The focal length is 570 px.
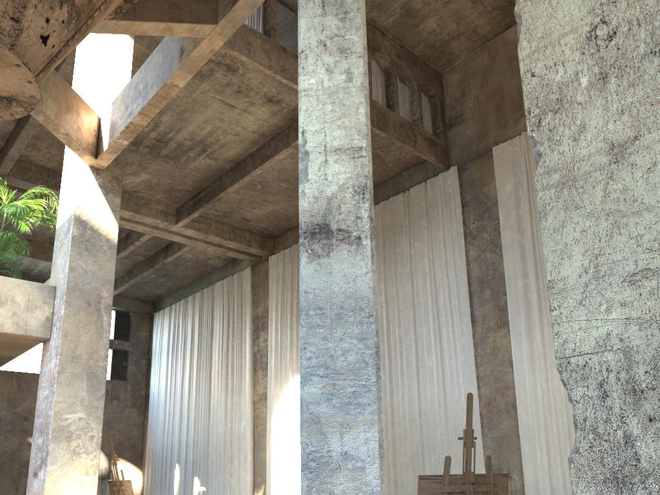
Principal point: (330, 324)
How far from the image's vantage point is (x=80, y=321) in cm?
723

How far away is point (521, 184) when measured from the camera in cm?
1218

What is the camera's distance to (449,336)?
42.7ft

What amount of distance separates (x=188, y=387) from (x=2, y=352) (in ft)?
38.0

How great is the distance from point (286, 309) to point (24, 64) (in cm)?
1501

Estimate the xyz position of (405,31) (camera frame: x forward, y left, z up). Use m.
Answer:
(13.31, -1.78, 6.86)

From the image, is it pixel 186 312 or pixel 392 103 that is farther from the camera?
pixel 186 312

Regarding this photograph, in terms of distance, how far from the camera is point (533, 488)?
1095 cm

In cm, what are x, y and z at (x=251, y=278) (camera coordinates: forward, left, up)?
(2006, 277, 163)

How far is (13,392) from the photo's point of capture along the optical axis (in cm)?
2161

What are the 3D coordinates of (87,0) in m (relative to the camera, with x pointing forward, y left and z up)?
(3.29, 1.41, 1.88)

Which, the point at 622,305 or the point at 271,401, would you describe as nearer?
the point at 622,305

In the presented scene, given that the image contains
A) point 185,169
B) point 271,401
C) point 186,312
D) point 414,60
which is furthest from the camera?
point 186,312

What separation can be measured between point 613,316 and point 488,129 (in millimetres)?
12320

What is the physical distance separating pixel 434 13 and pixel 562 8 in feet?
38.6

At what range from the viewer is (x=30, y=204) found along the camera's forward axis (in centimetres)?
827

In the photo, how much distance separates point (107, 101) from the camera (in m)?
8.11

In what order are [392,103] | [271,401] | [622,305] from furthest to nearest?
[271,401] > [392,103] > [622,305]

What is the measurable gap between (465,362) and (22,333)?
28.8ft

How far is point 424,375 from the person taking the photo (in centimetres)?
1339

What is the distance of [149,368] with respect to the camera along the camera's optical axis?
2526cm

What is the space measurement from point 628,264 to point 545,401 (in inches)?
373

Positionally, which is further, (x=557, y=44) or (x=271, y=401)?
(x=271, y=401)
